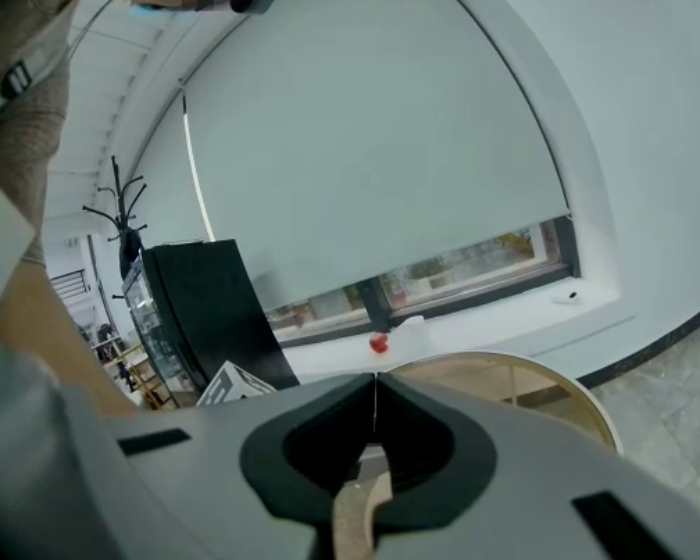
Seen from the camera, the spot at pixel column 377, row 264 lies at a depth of 83.1cm.
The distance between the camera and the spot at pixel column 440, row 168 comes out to 64.6cm.
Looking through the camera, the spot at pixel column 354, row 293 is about 116.1cm away.
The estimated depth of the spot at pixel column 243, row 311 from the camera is 80.4cm.
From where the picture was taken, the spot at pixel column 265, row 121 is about 85.7cm away.
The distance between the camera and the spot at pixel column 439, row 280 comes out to 104.2cm.
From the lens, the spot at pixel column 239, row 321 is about 77.2cm away.
